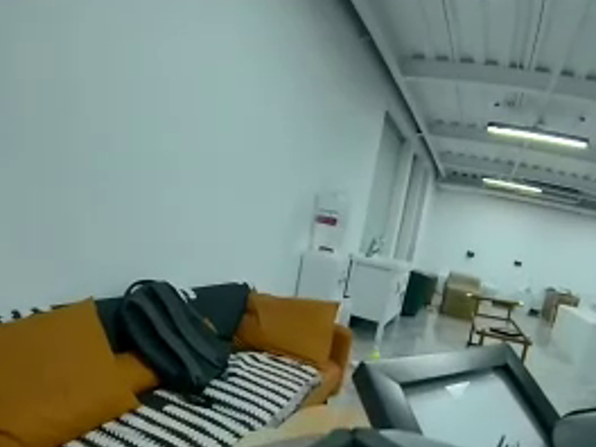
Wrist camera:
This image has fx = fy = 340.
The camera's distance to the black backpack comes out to 114.2cm.
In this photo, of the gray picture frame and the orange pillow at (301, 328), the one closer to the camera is the gray picture frame.
